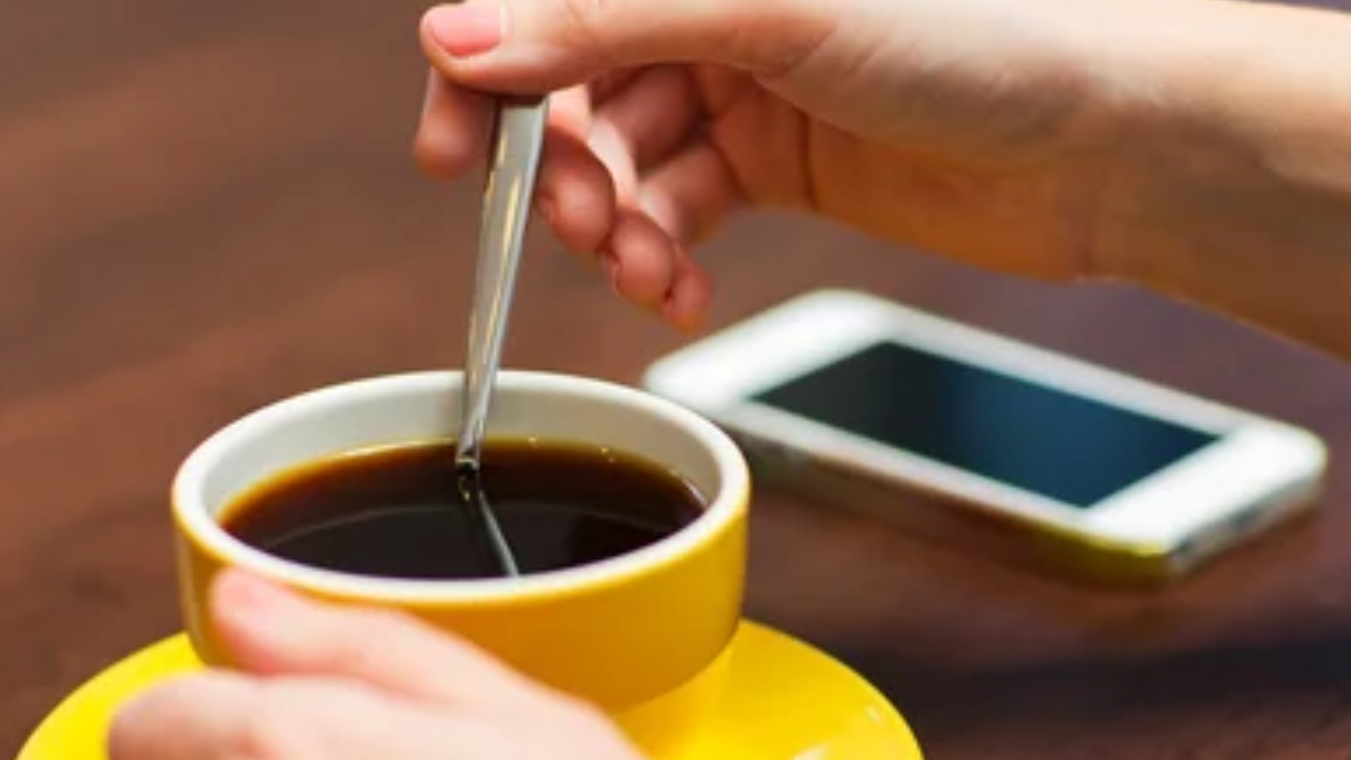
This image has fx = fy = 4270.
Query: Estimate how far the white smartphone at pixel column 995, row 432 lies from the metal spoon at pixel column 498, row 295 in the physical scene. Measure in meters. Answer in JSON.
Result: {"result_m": 0.133}
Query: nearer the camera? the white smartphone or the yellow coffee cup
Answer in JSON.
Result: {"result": "yellow coffee cup"}
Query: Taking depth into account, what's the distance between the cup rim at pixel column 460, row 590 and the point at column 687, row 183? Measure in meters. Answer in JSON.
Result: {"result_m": 0.231}
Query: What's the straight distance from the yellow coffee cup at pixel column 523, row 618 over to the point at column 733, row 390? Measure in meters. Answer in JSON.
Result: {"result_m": 0.214}
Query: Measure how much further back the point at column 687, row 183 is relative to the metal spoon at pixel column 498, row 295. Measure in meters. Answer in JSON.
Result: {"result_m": 0.120}
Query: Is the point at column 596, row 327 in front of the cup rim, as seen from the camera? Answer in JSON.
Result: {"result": false}
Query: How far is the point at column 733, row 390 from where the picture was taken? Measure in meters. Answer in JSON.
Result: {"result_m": 0.847}
